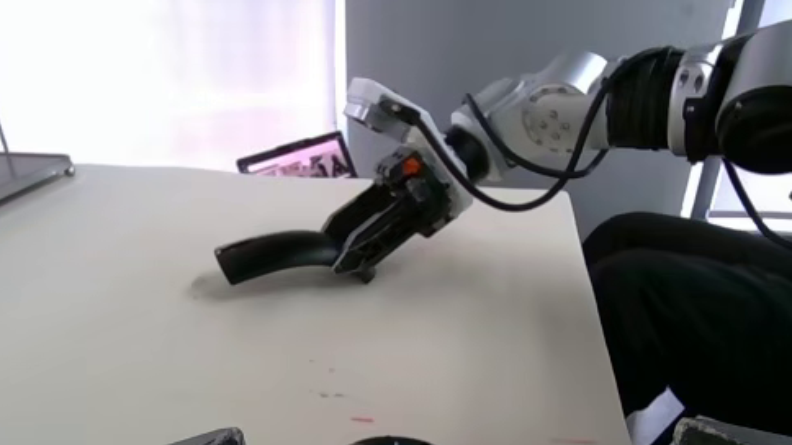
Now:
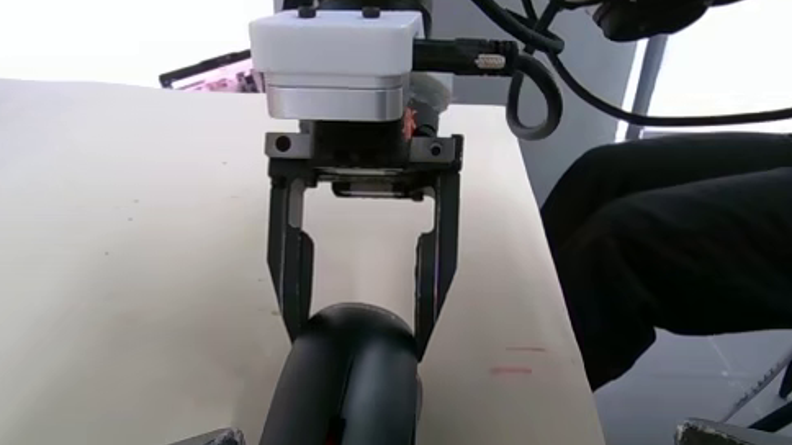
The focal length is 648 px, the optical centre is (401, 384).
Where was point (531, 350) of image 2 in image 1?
[579, 443]
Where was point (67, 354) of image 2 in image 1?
[124, 428]
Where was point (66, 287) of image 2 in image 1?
[130, 362]
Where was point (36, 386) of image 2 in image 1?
out of view
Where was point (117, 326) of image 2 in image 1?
[172, 402]
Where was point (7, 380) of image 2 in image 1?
out of view
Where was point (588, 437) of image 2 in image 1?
out of view
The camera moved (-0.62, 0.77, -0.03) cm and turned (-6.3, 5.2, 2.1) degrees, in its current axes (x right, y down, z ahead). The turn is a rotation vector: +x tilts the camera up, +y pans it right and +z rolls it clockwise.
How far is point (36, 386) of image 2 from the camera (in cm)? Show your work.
Match in image 1: out of view, so can't triangulate
Estimated depth ≈ 28.7 cm
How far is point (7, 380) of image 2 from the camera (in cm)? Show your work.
Match in image 1: out of view, so can't triangulate
Estimated depth ≈ 29.1 cm
